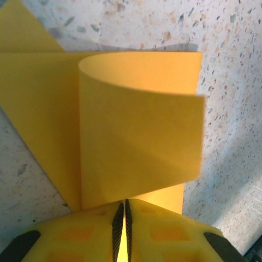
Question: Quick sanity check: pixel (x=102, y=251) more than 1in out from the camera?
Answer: Yep

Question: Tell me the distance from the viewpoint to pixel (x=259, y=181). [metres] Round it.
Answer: 0.24m

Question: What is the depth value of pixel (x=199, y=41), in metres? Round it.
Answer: 0.09m

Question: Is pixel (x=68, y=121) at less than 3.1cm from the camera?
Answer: Nope

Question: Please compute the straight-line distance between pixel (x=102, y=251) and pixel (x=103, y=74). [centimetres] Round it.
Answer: 5cm

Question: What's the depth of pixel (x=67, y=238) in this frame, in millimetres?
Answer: 61mm

